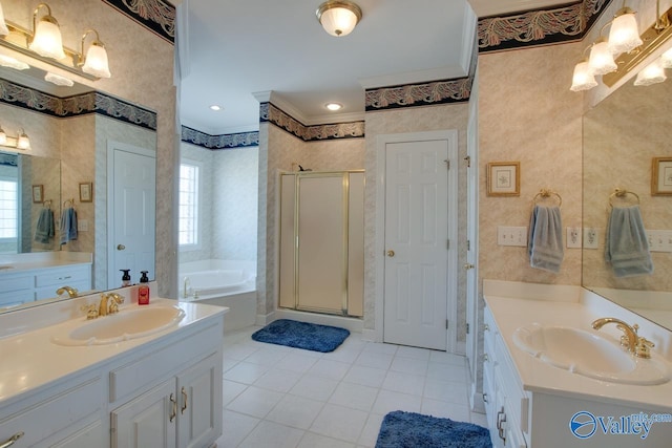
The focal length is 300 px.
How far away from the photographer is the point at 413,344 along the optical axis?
2996 mm

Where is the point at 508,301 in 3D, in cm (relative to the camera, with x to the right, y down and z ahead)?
(103, 46, 179)

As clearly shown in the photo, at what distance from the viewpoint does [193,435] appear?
143cm

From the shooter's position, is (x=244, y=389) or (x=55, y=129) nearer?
(x=55, y=129)

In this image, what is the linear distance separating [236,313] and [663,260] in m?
3.39

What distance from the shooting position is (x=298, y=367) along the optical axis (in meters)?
2.58

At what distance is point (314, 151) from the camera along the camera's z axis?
4.24m

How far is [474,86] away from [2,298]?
3.02 m

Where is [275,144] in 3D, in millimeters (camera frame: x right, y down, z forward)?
(-722, -955, 3590)

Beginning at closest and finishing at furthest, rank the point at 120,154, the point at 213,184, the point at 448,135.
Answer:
the point at 120,154
the point at 448,135
the point at 213,184

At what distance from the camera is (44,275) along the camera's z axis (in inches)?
54.3

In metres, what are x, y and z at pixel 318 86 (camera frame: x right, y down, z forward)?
(-0.19, -1.49, 3.26)

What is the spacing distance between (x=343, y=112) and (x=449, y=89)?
1504 millimetres

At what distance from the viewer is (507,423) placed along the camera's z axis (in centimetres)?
116

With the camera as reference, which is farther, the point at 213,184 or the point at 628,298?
the point at 213,184

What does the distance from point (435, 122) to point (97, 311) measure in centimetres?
296

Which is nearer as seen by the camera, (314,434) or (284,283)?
(314,434)

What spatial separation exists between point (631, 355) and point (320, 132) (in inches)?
150

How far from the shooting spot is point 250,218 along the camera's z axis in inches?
182

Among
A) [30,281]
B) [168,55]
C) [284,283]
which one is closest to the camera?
[30,281]

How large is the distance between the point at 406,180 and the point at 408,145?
0.36m

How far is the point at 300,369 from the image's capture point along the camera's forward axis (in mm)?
2545

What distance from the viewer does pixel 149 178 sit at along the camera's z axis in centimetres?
187
